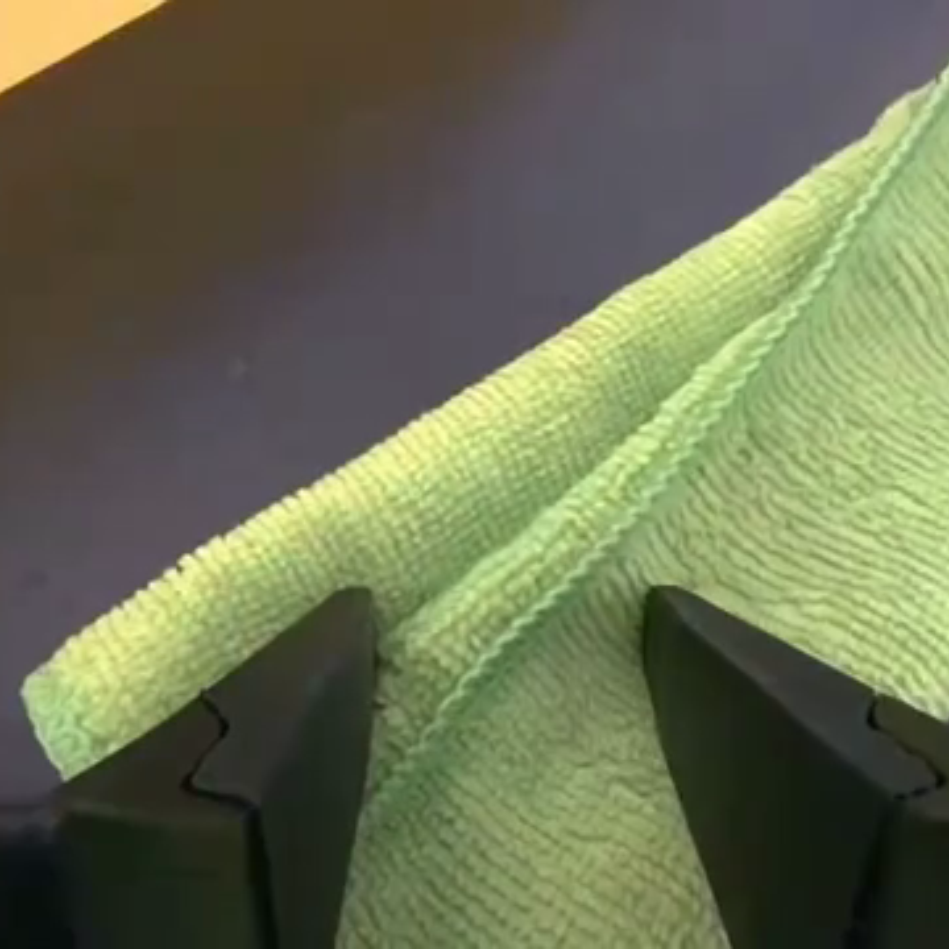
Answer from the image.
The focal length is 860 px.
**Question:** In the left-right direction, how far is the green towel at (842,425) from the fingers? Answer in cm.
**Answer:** Right 4.7 centimetres

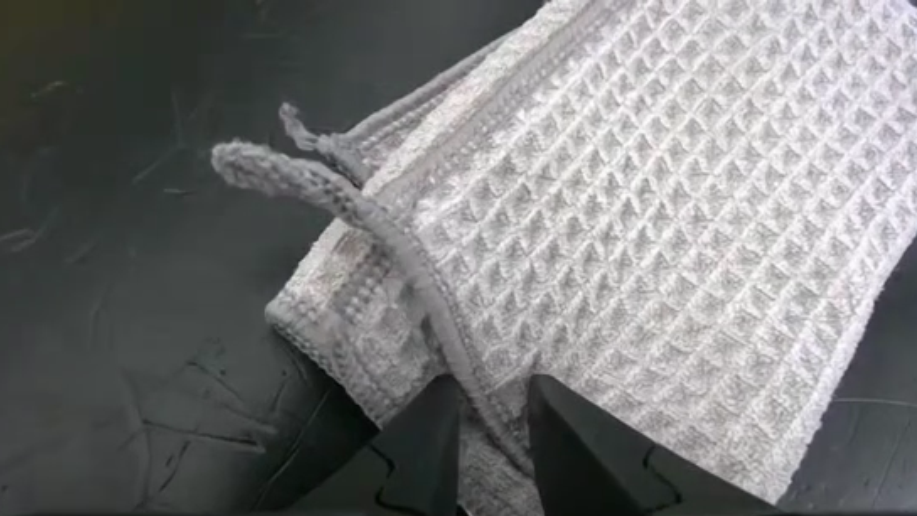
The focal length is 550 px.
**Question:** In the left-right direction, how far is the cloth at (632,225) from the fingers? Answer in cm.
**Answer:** Right 3.6 centimetres

